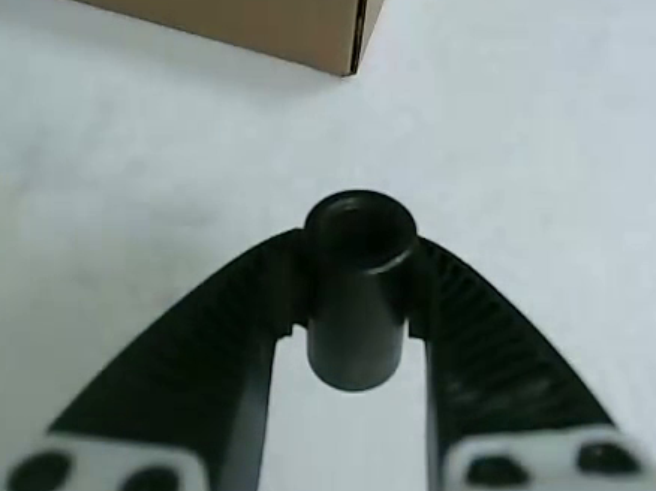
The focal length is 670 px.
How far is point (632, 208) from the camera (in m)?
0.261
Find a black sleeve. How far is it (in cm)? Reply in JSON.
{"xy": [358, 310], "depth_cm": 12.0}
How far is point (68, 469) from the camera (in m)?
0.075
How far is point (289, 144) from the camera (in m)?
0.260
